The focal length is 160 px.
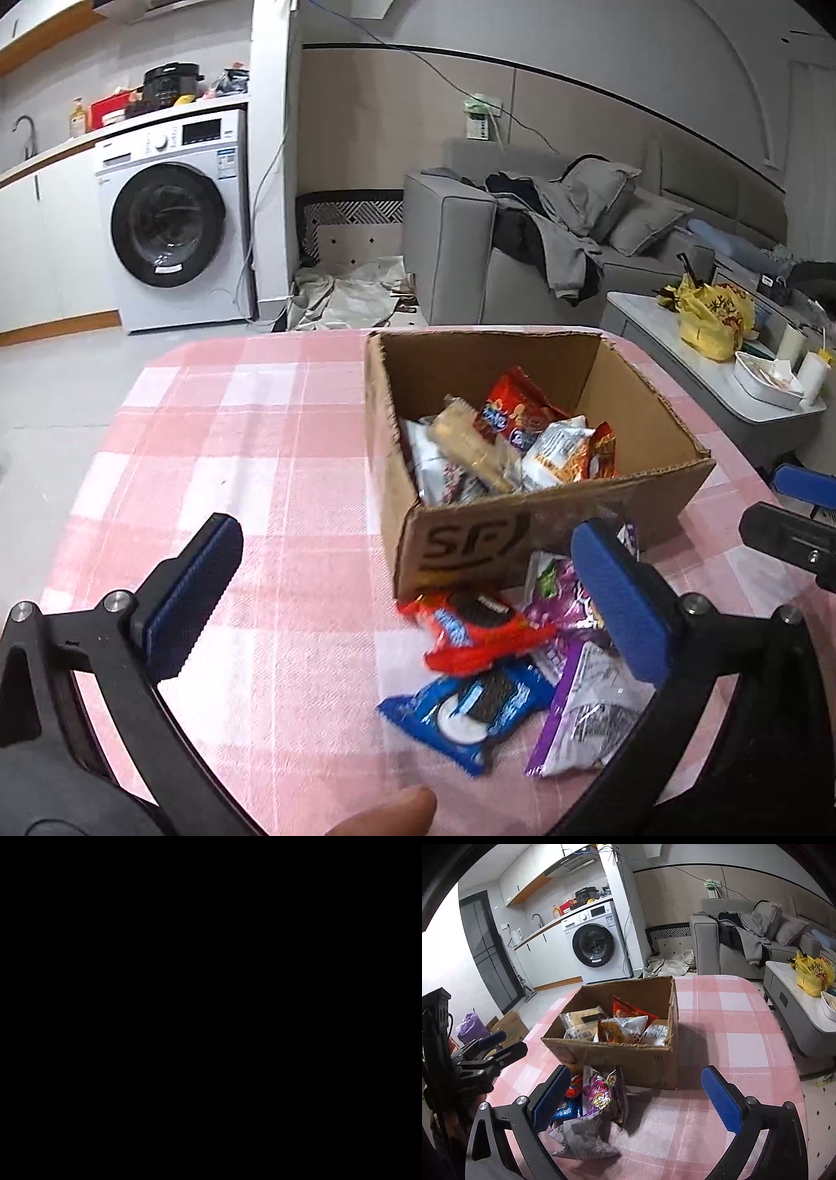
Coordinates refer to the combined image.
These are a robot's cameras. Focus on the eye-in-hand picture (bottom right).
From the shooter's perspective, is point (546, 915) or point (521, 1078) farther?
point (546, 915)

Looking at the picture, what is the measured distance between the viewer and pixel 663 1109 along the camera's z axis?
0.767 feet

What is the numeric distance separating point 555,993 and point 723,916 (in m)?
2.634

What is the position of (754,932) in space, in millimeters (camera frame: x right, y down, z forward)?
(1182, -910, 1061)

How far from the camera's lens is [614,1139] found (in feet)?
0.677

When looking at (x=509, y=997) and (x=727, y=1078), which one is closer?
(x=727, y=1078)

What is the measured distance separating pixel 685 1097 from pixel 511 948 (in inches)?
134.66

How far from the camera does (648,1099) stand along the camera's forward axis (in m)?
0.251

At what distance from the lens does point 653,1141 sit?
0.193 meters

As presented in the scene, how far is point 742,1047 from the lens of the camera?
27.6 cm

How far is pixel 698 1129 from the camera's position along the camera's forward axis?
190mm

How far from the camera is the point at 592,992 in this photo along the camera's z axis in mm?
373

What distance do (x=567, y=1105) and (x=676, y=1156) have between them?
20.2cm

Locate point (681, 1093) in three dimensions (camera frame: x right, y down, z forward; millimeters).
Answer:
(78, 120, 246)

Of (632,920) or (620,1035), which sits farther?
(632,920)

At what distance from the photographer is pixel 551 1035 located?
0.269 m

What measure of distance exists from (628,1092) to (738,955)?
4.616ft
